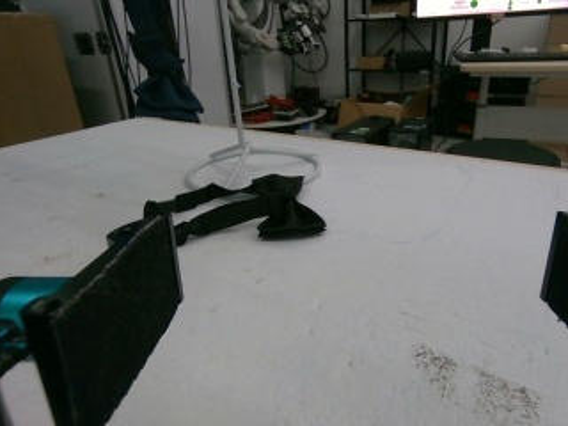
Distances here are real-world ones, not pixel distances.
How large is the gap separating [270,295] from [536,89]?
2.406 meters

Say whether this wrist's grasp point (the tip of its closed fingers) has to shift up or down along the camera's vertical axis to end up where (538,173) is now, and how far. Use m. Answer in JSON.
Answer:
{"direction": "up", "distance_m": 0.045}

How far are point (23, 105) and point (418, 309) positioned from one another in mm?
2102

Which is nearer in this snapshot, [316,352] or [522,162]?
[316,352]

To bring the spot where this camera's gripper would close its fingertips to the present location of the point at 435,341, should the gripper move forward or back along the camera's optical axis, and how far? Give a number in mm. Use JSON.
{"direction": "forward", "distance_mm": 62}

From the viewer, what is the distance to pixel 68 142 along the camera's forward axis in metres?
0.577

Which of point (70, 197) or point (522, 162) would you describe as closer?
point (70, 197)

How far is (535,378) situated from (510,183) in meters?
0.228

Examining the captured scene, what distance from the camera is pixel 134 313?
0.070m

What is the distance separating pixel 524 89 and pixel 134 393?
252.7cm

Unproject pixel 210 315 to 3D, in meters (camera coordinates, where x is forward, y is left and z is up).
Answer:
(0.207, 0.038, -0.054)

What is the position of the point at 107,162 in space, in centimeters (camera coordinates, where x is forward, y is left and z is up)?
(47.9, 20.9, 6.0)

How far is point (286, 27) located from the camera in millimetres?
3013

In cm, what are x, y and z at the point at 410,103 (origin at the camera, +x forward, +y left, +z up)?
(244.1, -82.8, 71.1)

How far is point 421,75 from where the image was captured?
9.469 feet

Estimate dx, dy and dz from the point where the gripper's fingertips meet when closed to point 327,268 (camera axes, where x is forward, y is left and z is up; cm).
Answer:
(12.5, -0.8, -2.8)

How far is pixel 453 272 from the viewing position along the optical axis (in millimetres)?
220

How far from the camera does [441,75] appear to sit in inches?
105.95

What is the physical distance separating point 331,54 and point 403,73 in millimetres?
706

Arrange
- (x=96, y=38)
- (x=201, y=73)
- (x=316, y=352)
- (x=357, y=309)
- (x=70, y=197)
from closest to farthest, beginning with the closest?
(x=316, y=352), (x=357, y=309), (x=70, y=197), (x=96, y=38), (x=201, y=73)

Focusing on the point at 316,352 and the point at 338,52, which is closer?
the point at 316,352

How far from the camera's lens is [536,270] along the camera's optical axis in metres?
0.214

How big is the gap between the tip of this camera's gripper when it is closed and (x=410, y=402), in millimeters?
83

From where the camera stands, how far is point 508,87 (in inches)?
85.02

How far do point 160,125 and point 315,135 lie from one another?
7.418ft

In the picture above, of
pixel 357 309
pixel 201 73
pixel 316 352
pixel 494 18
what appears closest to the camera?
pixel 316 352

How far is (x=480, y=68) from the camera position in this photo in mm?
1231
